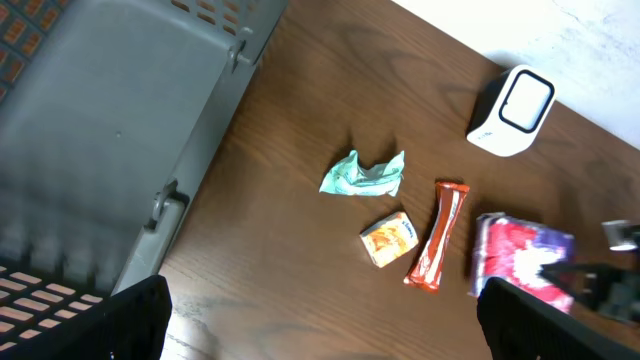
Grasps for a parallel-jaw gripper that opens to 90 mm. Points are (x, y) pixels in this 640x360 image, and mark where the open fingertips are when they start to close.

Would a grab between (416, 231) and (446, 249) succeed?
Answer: Yes

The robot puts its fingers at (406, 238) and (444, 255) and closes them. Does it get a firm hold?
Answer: No

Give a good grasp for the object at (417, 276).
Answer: [[416, 220], [453, 238]]

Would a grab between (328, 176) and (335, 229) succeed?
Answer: No

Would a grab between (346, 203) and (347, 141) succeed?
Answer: Yes

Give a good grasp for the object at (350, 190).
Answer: [[343, 152], [382, 200]]

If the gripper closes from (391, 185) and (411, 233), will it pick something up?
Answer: No

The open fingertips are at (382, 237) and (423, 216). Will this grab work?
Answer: No

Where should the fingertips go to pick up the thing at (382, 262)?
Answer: [[374, 212], [397, 261]]

